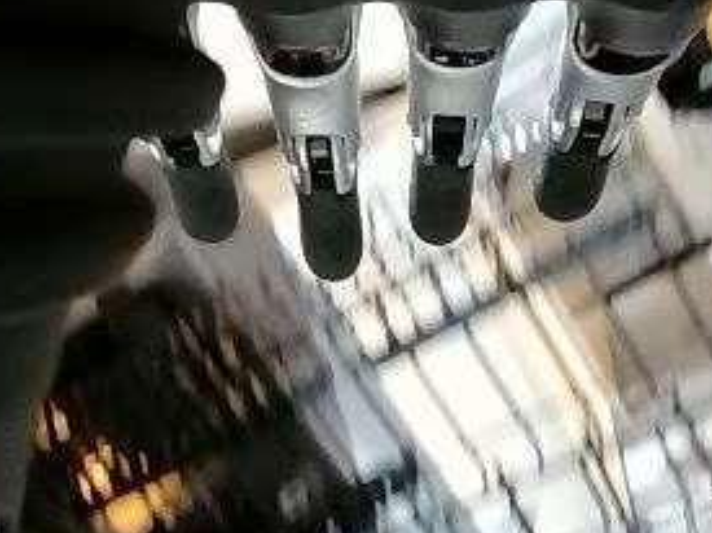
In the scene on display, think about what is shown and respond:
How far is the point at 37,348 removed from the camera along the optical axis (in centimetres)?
6.7

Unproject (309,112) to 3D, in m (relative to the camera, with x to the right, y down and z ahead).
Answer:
(-0.008, -0.024, 0.142)

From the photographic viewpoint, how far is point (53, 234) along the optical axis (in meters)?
0.063

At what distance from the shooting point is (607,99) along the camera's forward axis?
136 mm

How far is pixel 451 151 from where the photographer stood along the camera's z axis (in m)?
0.158

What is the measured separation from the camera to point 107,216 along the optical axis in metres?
0.066

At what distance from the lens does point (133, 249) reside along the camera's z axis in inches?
2.77

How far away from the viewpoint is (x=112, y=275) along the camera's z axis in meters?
0.070

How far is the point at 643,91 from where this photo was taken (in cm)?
13.5

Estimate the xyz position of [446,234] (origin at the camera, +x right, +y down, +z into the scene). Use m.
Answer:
(0.020, -0.006, 0.184)

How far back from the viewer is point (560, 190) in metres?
0.158
